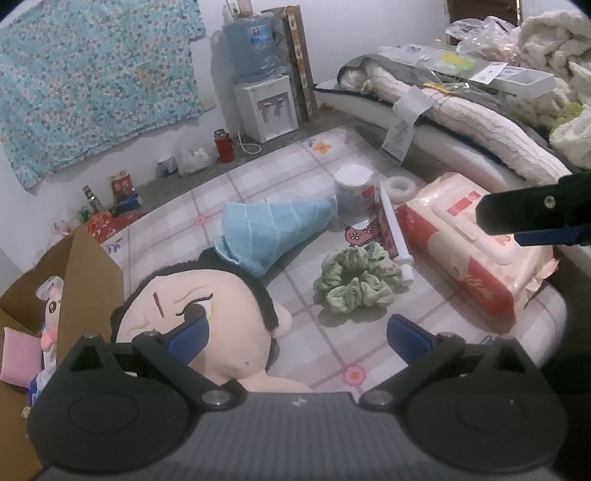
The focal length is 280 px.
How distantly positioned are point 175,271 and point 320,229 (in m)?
0.191

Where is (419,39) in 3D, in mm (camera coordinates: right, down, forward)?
(1049, -1856, 1682)

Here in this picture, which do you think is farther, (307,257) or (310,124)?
(310,124)

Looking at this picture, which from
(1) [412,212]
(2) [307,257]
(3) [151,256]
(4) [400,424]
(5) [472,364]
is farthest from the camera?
(3) [151,256]

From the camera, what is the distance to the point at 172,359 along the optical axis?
0.250ft

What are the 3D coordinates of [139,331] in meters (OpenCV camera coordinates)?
(-0.118, 0.058, 0.176)

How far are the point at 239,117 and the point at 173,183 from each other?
23.07 inches

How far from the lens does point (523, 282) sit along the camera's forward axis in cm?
20.2

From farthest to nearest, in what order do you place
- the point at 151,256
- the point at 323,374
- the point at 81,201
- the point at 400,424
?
1. the point at 81,201
2. the point at 151,256
3. the point at 323,374
4. the point at 400,424

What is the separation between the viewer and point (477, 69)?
1.205 ft

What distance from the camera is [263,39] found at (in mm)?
1129

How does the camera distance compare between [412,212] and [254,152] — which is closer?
[412,212]

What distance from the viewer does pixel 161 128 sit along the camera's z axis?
1366 millimetres

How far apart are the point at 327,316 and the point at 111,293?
0.291m

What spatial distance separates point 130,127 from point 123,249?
125.7 cm

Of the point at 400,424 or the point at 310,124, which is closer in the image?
the point at 400,424

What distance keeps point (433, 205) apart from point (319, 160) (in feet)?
0.778

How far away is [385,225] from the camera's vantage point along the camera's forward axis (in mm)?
309

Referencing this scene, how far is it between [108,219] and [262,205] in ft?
3.760

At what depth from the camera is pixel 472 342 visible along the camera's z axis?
21.8cm

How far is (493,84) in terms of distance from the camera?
0.323 metres

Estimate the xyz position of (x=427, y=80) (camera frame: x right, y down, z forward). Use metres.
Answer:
(0.209, -0.280, 0.350)

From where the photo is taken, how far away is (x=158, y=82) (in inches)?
46.28
